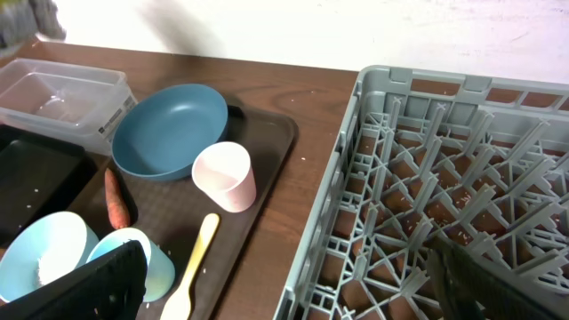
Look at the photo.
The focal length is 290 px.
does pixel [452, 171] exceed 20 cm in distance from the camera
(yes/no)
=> Yes
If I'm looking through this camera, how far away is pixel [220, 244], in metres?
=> 0.394 m
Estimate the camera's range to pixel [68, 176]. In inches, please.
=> 18.5 in
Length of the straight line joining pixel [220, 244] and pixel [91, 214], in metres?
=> 0.231 m
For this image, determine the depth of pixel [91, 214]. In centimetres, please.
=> 45.7 cm
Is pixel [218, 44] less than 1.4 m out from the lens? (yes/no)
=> Yes
